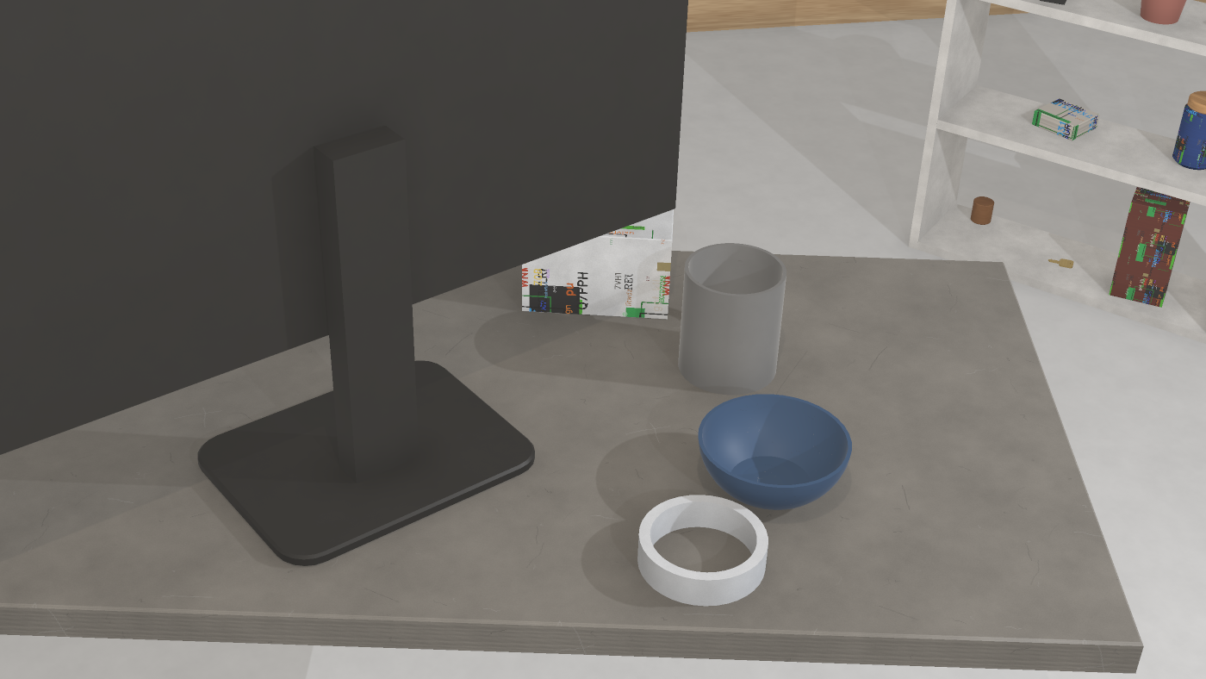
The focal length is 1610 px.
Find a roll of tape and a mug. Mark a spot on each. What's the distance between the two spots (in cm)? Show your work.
Roll of tape: pixel (697, 582), depth ≈ 110.4 cm
Mug: pixel (731, 324), depth ≈ 128.7 cm
Gap across the image ≈ 18.3 cm
Depth gap = 128.7 - 110.4 = 18.3 cm
Total distance = √(gap across the image² + depth gap²) = √(18.3² + 18.3²) = 25.9 cm
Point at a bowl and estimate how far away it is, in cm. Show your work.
Position in the image: (773, 450)
Edges: (700, 451), (850, 451)
Span in pixels = 850 - 700 = 150 px
True span ≈ 11.3 cm
Distance from the camera = focal length · true span / span in pixels = 1610 · 11.3 / 150 = 121.3 cm
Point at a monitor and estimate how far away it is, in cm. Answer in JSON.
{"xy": [309, 219], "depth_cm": 109.4}
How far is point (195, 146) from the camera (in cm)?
101.2
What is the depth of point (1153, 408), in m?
2.472
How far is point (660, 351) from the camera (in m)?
1.376
